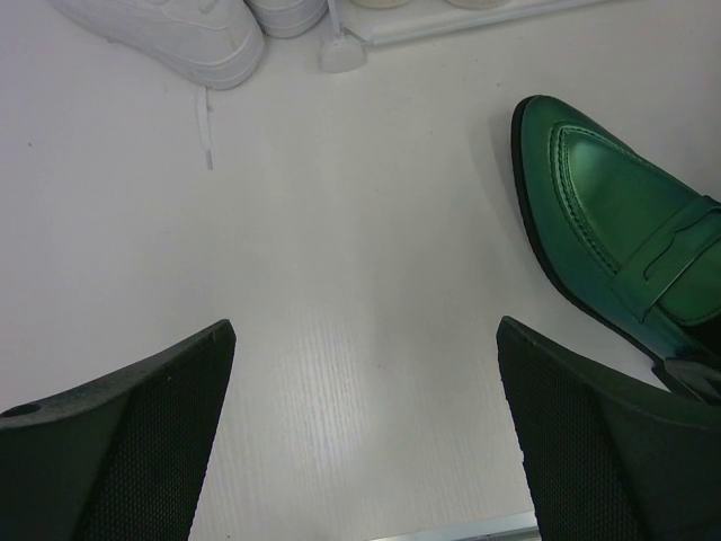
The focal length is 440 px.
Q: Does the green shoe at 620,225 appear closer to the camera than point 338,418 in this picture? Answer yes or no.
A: yes
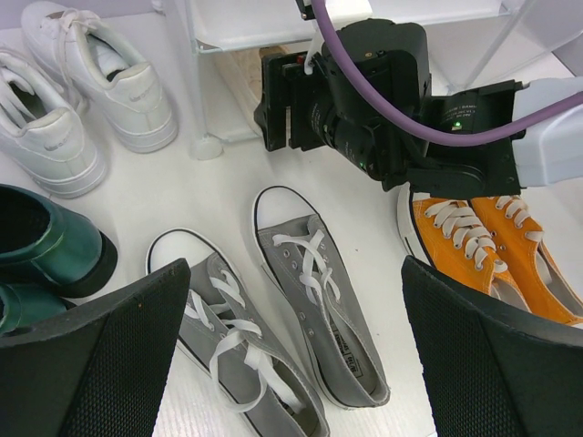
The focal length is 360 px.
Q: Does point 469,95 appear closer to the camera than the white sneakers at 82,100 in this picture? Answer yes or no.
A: yes
